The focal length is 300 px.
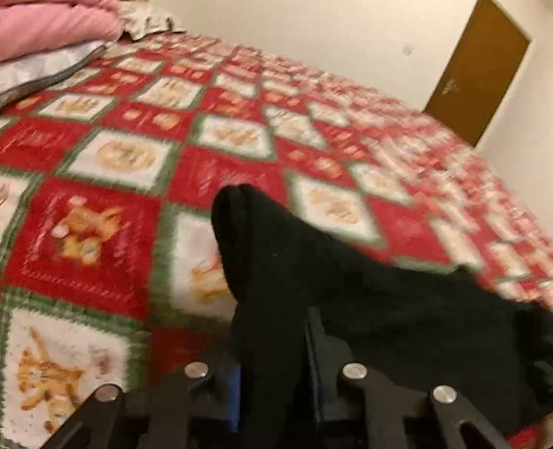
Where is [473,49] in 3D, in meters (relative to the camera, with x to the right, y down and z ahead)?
(1.868, -1.696, 2.016)

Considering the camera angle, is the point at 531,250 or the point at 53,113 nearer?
the point at 53,113

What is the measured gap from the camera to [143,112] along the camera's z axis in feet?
0.990

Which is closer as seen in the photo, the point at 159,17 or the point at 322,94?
the point at 322,94

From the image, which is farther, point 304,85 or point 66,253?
point 304,85

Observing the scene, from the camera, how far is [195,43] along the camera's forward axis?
891 mm

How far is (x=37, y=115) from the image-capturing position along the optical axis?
230mm

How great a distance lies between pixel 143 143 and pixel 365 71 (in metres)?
2.477

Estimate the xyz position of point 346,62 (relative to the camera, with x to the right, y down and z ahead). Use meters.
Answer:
(0.573, -1.339, 2.157)

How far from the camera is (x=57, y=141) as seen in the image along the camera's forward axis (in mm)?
210

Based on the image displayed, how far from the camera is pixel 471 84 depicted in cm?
225.7

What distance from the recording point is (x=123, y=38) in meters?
0.645

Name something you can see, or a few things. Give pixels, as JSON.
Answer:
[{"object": "pants", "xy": [275, 257]}]

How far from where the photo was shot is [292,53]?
6.823 feet

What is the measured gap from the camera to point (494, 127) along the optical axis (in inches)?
98.52

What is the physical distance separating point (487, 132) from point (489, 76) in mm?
663

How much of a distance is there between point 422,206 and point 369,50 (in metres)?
2.310

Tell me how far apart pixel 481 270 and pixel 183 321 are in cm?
35.3
